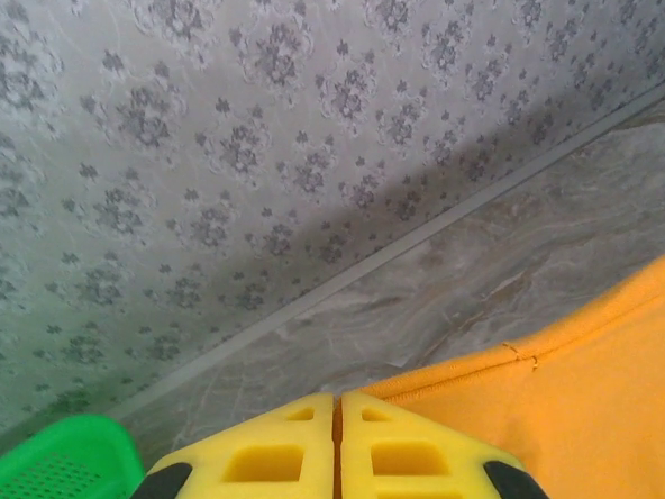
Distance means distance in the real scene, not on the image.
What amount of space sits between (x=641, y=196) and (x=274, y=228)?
0.472 meters

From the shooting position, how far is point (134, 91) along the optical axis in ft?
1.037

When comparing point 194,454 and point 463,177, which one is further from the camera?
point 463,177

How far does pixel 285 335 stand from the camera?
53.2 cm

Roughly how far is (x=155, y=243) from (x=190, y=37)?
0.187 m

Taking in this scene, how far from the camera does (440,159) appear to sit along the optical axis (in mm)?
549

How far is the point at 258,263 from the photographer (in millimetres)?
500

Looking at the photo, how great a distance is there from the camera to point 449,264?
552mm

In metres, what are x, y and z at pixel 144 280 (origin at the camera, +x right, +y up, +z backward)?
(-0.186, -0.031, -0.431)

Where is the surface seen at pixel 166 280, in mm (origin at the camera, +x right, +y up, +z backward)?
(-169, -32, -446)

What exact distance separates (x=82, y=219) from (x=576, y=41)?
58.1 cm

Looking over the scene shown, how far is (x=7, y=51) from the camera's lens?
10.38 inches

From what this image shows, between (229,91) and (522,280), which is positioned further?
(522,280)

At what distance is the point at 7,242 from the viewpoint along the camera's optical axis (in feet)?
1.106

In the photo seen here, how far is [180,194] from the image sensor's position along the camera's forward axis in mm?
390

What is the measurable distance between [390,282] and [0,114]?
41.6 centimetres

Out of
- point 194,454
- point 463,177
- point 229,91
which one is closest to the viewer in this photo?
point 194,454
